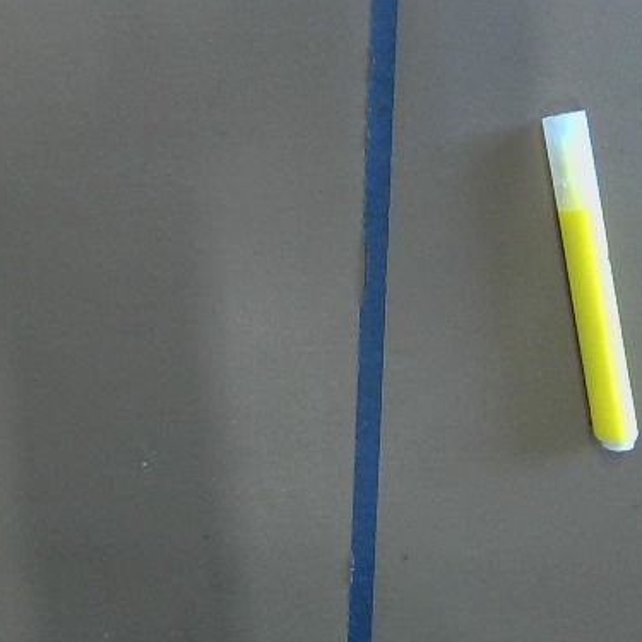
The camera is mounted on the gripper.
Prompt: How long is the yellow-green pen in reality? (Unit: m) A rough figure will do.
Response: Approximately 0.13 m.

